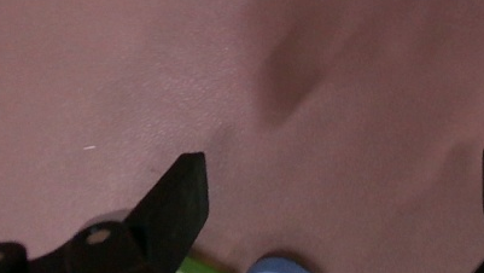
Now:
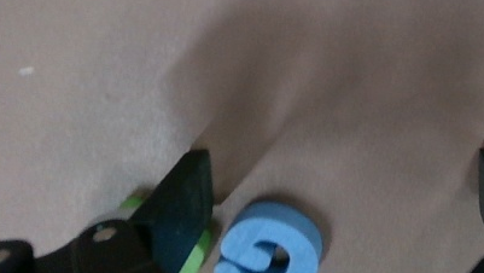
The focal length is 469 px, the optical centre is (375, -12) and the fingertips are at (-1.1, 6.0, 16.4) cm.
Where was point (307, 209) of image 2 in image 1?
[302, 262]
